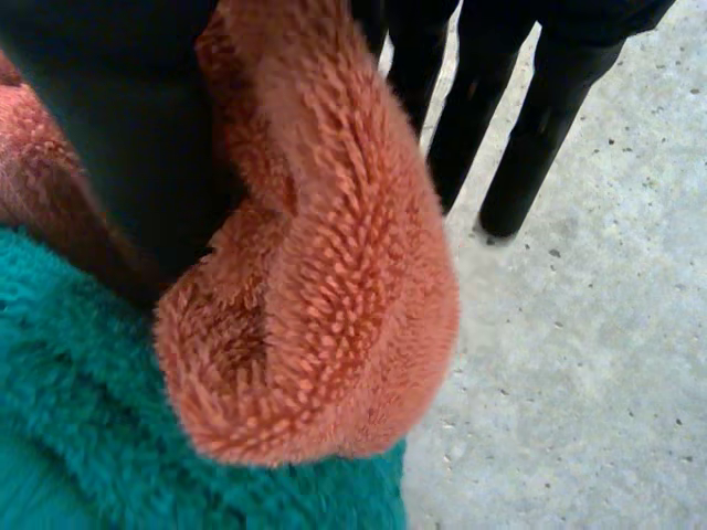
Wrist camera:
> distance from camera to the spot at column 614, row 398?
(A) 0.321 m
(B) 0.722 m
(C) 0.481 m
(C) 0.481 m
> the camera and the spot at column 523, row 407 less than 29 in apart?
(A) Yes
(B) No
(A) Yes
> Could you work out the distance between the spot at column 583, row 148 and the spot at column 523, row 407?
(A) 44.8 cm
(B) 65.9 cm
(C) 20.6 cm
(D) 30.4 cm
(D) 30.4 cm
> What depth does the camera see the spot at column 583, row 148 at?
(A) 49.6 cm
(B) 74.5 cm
(A) 49.6 cm
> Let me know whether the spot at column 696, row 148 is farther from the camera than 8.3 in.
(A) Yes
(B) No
(A) Yes
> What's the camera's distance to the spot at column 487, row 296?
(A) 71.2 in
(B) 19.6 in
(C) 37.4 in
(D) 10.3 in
(B) 19.6 in
